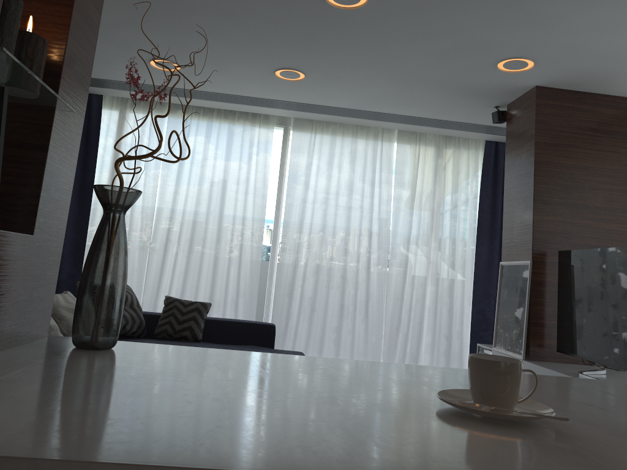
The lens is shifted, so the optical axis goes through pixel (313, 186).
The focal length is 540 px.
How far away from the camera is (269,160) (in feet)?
18.5

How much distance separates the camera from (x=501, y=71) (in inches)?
156

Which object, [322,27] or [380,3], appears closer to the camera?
[380,3]

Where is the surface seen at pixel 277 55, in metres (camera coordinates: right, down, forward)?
(-0.27, -0.98, 4.06)

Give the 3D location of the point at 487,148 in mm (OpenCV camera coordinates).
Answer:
(1866, -413, 5815)

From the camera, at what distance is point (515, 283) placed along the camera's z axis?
162 inches

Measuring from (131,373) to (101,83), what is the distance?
4672mm

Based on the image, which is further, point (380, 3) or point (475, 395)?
point (380, 3)

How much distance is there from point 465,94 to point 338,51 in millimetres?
1260

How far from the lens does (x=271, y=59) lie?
4.14m

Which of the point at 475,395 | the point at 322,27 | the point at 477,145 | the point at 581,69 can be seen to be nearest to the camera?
the point at 475,395

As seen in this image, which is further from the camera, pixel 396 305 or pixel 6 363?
pixel 396 305

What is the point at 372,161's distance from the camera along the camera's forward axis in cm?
566

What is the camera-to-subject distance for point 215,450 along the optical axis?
57 cm

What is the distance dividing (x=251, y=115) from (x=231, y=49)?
1.66 meters

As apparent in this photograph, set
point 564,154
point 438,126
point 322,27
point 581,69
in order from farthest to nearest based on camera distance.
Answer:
1. point 438,126
2. point 564,154
3. point 581,69
4. point 322,27

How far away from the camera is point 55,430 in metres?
0.59

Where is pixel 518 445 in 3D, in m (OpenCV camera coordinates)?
(0.26, 0.33, 0.69)

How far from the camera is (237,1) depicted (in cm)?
329

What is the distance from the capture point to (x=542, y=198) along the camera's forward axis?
4.03 metres

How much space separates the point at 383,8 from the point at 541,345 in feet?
8.47

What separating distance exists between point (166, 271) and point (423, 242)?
2.62 metres

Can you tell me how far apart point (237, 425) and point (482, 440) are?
0.32 m
